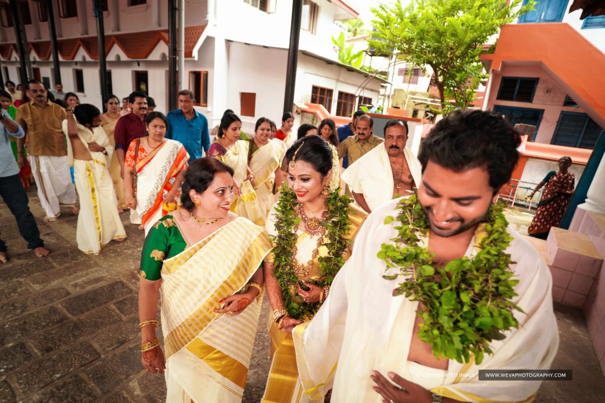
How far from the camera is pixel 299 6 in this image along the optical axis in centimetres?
577

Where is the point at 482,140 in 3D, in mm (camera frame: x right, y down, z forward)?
(605, -203, 1027)

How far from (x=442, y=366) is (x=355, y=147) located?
14.4 feet

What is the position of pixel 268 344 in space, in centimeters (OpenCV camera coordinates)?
(-33, 138, 295)

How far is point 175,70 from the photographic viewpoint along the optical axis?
6.78 meters

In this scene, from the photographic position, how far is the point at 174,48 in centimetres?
659

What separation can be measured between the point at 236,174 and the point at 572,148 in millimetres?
11537

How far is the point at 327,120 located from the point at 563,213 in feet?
16.8

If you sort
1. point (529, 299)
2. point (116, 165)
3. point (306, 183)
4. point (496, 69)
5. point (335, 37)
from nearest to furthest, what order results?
point (529, 299), point (306, 183), point (116, 165), point (496, 69), point (335, 37)

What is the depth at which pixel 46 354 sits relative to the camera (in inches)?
100

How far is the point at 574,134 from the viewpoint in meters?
11.9

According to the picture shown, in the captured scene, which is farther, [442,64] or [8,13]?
[8,13]

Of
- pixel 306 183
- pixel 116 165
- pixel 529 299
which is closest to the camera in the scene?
pixel 529 299

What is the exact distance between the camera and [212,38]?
11.3m

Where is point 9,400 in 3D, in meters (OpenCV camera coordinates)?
(-2.06, 1.40, 2.16)

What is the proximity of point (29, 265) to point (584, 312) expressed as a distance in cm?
686

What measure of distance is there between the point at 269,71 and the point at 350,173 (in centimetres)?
985

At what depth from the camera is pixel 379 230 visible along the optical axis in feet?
4.60

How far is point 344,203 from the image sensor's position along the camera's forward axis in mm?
2014

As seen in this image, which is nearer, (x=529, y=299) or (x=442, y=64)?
(x=529, y=299)

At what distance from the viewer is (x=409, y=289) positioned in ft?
3.92

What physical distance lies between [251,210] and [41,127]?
395 cm

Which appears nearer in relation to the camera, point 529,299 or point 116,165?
point 529,299
